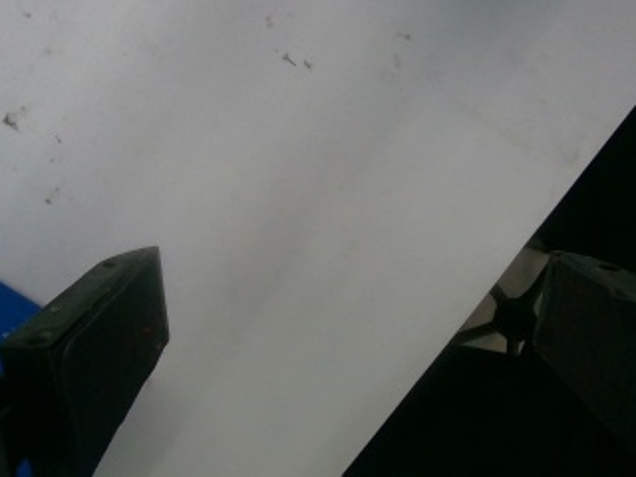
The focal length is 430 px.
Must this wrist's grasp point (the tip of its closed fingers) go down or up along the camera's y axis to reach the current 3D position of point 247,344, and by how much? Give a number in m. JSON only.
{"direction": "down", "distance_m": 0.059}

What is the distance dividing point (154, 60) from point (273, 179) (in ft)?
0.31

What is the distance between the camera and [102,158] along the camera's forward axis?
0.793 feet

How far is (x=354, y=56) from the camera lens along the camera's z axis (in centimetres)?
25.3

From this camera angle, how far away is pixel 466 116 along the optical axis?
0.877ft

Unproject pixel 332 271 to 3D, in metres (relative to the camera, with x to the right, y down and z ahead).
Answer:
(0.009, 0.020, 0.269)

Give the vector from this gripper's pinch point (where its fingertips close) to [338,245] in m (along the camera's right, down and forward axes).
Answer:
(0.006, -0.003, 0.154)

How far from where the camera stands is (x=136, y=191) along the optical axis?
24.7 centimetres

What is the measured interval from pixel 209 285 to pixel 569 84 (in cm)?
25.6

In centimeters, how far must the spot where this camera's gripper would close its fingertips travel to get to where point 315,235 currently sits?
15.1

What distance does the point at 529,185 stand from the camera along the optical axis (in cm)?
27.9

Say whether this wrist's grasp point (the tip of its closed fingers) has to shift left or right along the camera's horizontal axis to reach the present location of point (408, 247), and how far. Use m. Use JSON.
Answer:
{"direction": "right", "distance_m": 0.050}

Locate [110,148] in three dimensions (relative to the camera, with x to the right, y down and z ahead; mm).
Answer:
(-118, -51, 242)

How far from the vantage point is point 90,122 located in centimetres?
23.9

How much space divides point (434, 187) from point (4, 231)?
10.02 inches

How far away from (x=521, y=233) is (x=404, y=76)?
0.414ft

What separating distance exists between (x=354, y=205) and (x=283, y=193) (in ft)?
0.14

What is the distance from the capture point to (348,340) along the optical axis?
27.6 centimetres

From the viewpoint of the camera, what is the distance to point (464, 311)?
285mm

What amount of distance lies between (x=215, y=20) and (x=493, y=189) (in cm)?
19.6

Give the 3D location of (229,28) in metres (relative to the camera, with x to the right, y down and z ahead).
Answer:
(-0.050, -0.119, 0.244)

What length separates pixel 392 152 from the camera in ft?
0.87
